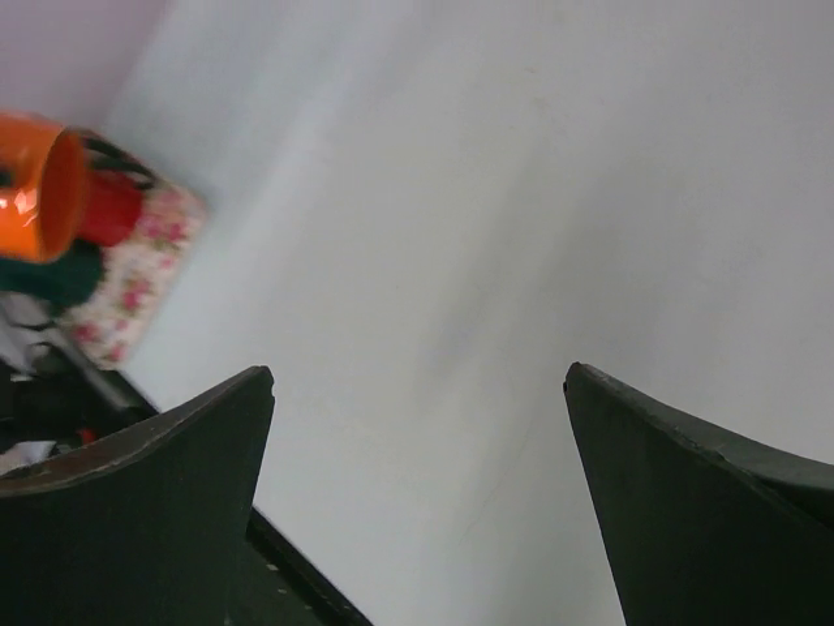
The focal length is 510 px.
the mug seen at [44, 183] distance from fingertips - 29.0 centimetres
